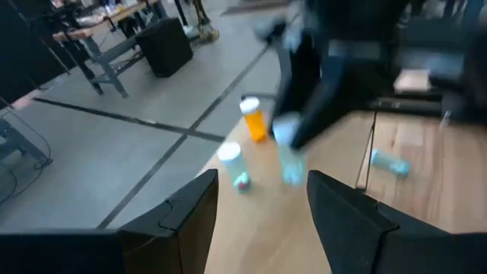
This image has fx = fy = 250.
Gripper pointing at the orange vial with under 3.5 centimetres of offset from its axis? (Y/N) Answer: Y
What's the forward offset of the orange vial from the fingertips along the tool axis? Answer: 23 centimetres
